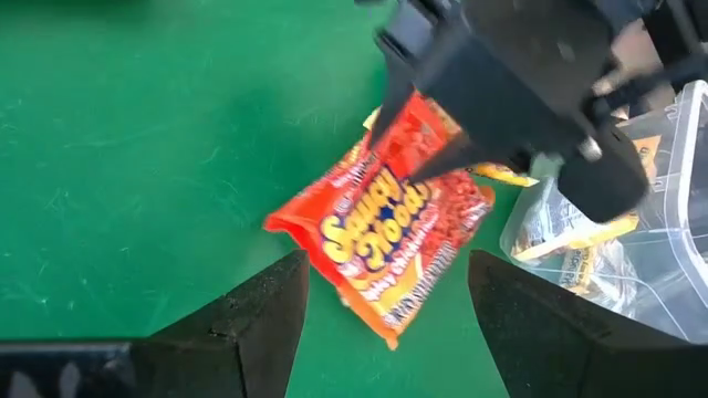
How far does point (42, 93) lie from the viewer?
17.6 cm

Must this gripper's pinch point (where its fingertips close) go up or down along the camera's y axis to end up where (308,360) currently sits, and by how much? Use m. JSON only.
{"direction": "down", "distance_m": 0.082}

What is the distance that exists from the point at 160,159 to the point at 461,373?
275 mm

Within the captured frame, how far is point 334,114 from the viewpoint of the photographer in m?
0.27

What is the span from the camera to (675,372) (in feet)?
0.14

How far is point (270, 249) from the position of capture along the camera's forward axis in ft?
0.74

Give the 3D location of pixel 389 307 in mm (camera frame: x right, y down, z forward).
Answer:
(20, 63, 215)

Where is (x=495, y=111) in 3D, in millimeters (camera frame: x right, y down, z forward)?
(43, -29, 112)

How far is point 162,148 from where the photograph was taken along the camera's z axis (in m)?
0.20

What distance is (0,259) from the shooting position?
0.523 feet

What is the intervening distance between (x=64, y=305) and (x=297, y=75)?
190mm

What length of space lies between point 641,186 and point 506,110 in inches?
3.54

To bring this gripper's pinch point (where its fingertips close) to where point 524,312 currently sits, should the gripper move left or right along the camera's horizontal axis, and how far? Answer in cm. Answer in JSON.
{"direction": "right", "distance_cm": 2.6}

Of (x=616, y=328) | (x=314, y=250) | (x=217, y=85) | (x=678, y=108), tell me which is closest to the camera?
(x=616, y=328)

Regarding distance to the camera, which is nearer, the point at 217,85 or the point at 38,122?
the point at 38,122

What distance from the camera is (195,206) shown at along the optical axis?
0.21m

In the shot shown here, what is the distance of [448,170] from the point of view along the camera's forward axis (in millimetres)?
202

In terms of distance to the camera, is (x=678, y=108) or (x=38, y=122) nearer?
(x=38, y=122)

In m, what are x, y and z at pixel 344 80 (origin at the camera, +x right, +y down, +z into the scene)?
(-0.010, -0.095, 0.277)

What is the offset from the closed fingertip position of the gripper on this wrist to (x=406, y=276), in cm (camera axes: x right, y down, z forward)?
(2.1, 2.7, 11.4)

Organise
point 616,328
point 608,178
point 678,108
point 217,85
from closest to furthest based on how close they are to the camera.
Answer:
point 616,328 → point 608,178 → point 217,85 → point 678,108

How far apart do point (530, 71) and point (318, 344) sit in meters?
0.20

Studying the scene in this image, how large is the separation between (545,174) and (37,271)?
0.40m

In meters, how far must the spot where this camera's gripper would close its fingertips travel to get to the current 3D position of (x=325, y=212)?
0.10

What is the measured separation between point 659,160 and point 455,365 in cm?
22.3

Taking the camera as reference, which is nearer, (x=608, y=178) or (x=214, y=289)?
(x=608, y=178)

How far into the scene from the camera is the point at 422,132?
0.756ft
